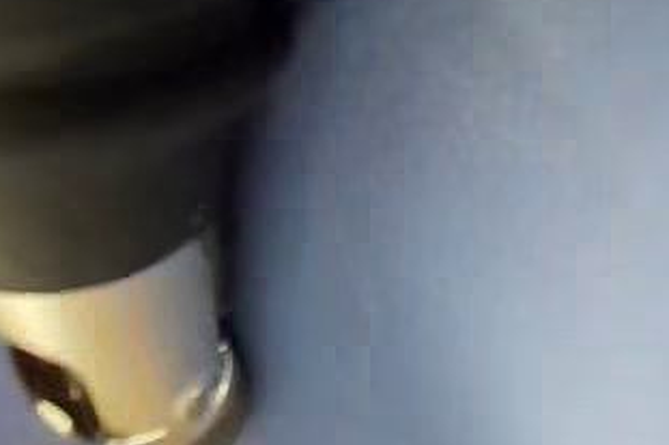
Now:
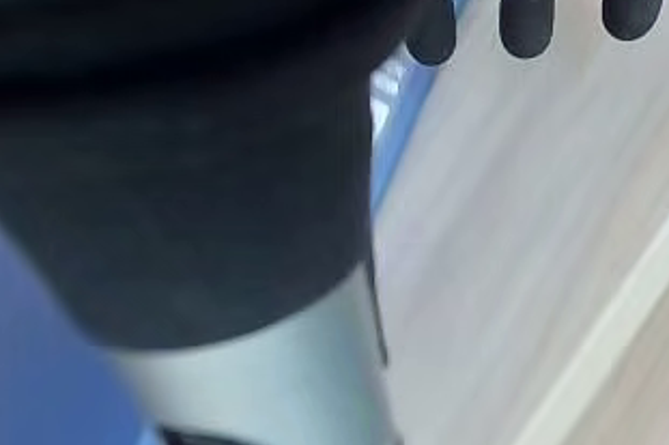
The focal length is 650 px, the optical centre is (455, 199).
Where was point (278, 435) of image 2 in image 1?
moved
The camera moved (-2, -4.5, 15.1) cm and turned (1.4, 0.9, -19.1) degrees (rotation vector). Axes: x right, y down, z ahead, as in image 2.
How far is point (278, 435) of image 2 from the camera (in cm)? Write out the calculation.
In image 1: it moved, so can't triangulate
Estimated depth ≈ 6.5 cm
